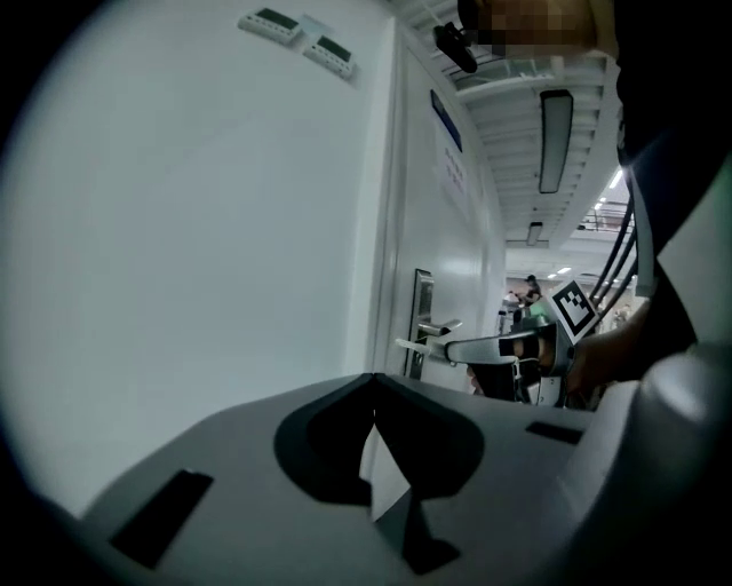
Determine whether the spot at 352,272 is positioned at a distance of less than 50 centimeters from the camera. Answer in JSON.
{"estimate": true}

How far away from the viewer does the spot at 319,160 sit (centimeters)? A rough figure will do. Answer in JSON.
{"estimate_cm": 19}

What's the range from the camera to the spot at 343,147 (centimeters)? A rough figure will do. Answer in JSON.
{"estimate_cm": 22}

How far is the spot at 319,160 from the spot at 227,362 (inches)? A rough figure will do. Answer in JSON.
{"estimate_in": 10}

